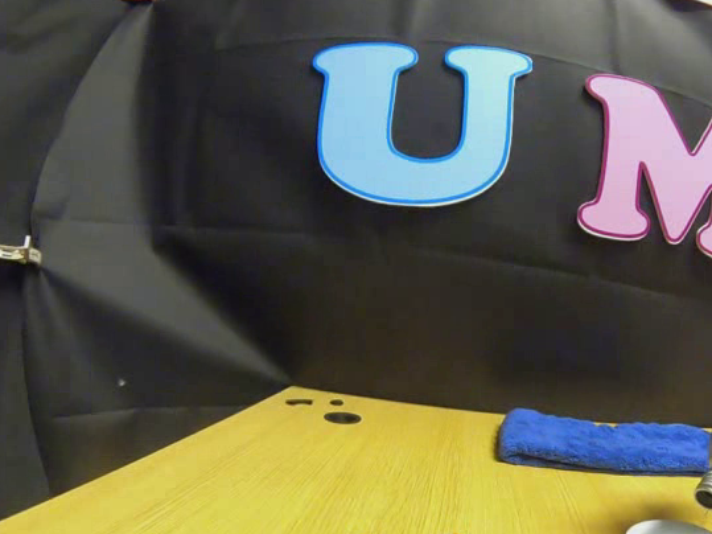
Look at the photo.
distance from camera to the folded blue towel at x=604, y=444 - 45.7 centimeters
farther target (pixel x=74, y=336, the light wooden bench at x=249, y=510) - pixel x=74, y=336
sensor-to-pixel x=422, y=361 distance - 69.6 centimeters
